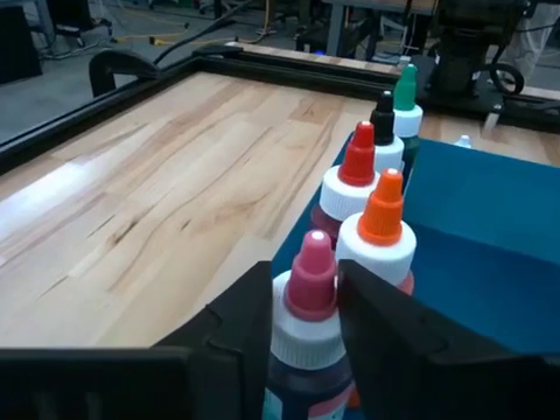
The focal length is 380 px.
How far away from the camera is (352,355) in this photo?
90mm

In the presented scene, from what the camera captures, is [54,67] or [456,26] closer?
[456,26]

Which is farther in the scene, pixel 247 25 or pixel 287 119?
pixel 247 25

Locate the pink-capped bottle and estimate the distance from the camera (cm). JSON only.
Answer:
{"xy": [308, 306], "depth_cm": 9.9}

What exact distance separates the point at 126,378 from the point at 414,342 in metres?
0.04

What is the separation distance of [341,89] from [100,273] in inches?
15.94

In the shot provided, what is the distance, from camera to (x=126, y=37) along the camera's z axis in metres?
3.68

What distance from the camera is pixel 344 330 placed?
0.319 ft

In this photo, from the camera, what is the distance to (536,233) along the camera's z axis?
268 mm

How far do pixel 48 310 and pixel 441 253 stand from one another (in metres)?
0.26

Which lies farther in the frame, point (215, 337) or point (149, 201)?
point (149, 201)

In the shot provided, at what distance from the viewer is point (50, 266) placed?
24.4cm

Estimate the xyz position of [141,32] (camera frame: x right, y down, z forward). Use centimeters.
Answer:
(-142.5, -183.2, 385.9)

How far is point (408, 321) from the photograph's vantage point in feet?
0.23

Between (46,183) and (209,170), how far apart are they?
140mm

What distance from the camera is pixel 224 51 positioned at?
605mm

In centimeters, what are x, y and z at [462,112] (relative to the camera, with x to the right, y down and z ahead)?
(22.8, -12.2, 47.5)

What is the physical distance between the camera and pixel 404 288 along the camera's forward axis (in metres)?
0.13
